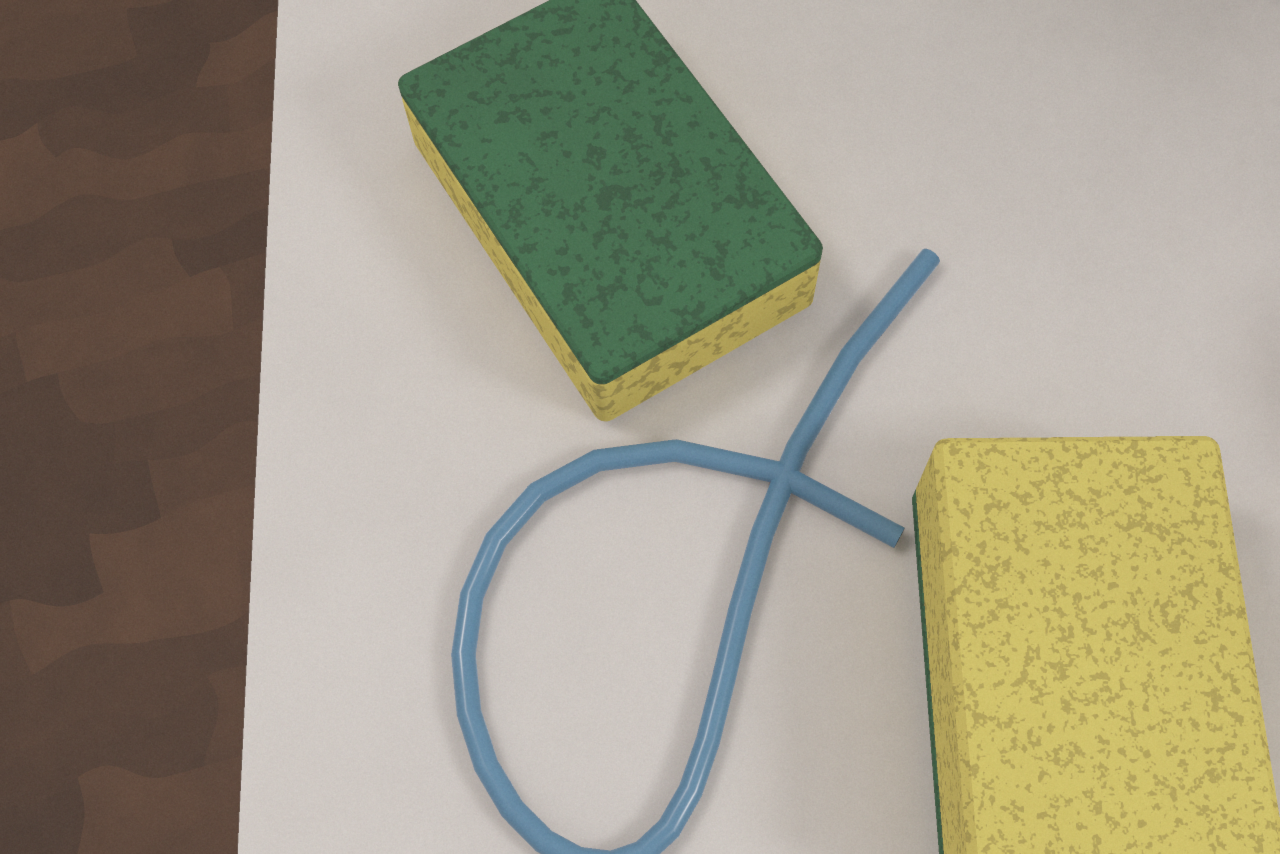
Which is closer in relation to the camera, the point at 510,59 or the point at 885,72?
the point at 510,59

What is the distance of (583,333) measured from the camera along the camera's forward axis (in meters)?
0.387

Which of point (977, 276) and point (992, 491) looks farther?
point (977, 276)

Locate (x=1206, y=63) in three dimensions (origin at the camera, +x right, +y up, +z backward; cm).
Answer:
(17.1, 11.0, -45.3)

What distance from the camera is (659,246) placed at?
39.6 centimetres

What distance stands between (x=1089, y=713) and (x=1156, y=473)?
0.062 metres

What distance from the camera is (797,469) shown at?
0.400 metres

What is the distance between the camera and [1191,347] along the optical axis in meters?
0.417

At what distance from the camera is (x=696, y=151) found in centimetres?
40.8

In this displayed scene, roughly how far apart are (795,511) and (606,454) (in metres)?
0.053

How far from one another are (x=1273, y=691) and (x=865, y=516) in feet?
0.365

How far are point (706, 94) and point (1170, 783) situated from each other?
214 millimetres

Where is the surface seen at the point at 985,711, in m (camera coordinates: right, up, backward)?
(0.078, -0.065, -0.341)

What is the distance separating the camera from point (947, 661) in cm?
35.2

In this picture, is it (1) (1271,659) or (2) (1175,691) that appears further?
(1) (1271,659)

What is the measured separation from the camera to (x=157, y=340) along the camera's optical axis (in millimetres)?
1273

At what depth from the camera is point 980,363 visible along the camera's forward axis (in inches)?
16.39

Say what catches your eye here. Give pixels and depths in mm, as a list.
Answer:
- sponge (611, 196): 403 mm
